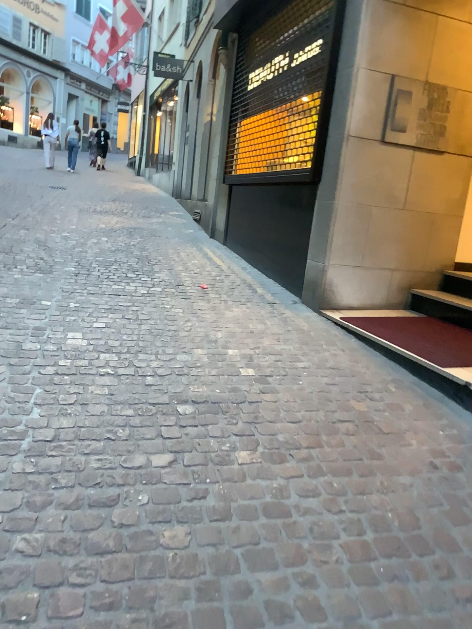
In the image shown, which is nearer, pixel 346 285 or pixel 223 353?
pixel 223 353

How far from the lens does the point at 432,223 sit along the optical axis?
448 cm

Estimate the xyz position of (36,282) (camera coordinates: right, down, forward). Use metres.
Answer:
(-1.59, -0.20, 4.17)

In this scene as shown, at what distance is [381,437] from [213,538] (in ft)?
3.40

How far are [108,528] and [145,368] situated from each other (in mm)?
1251

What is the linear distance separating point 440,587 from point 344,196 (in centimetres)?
321

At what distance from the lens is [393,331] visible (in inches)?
145

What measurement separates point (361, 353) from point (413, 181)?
5.79 feet

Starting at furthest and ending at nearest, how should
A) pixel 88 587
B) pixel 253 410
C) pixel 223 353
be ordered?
pixel 223 353 > pixel 253 410 > pixel 88 587

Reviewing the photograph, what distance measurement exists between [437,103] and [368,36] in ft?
2.58

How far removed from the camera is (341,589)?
1.49 metres

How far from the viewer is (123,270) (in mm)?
4895

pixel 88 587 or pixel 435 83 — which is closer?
pixel 88 587

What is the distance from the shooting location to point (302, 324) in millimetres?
3922

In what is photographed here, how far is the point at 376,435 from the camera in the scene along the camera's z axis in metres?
2.38

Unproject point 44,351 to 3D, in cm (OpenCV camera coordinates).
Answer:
(-105, 24, 287)

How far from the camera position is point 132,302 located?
156 inches

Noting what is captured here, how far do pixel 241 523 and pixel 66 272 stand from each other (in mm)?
3387

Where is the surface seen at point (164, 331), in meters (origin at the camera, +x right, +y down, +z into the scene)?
(-0.46, 0.16, 3.42)

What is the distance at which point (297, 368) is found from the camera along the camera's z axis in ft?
10.1

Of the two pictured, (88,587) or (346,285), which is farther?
(346,285)

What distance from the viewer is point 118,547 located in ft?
5.07

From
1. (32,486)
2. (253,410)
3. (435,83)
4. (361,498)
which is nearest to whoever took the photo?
(32,486)
